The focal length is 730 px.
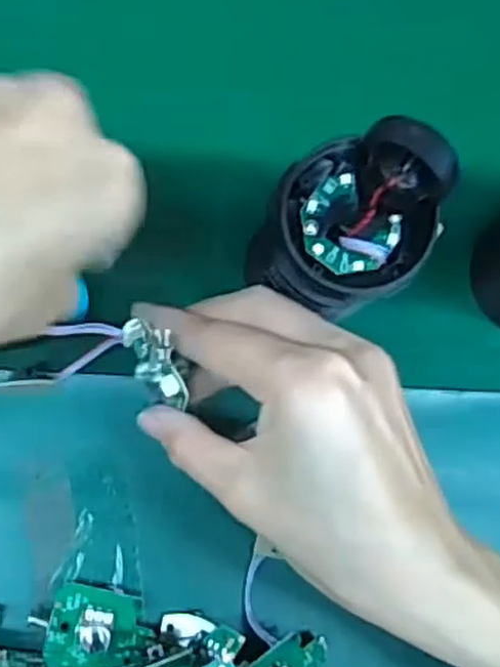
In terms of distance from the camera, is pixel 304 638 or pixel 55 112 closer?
pixel 55 112

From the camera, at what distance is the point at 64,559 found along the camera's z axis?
0.915 ft

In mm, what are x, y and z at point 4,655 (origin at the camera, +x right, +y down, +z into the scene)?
(-95, 126, 260)

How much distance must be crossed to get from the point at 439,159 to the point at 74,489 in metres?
0.174

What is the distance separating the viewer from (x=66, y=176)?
19.6cm

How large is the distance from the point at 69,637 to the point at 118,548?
4.1 centimetres

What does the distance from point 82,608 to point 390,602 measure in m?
0.123

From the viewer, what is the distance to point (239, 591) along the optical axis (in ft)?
0.968

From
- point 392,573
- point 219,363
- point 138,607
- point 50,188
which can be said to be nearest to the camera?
point 50,188

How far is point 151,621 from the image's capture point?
11.15 inches

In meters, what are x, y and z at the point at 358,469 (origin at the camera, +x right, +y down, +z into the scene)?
(0.032, 0.041, 0.220)

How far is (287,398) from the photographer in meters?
0.225

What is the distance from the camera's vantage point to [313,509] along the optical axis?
8.85 inches

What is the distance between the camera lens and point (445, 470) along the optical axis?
1.076 feet

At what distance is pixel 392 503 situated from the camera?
0.222 metres

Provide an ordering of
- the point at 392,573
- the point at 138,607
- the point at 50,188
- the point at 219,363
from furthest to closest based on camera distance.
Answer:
the point at 138,607 → the point at 219,363 → the point at 392,573 → the point at 50,188

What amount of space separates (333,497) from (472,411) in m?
0.130

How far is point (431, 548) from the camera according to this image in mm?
223

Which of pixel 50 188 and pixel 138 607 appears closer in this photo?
pixel 50 188

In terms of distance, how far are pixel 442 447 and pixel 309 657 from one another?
0.349 ft

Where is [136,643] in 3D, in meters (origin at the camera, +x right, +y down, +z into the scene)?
(-0.044, 0.124, 0.273)

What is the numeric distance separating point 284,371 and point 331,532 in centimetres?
5.1
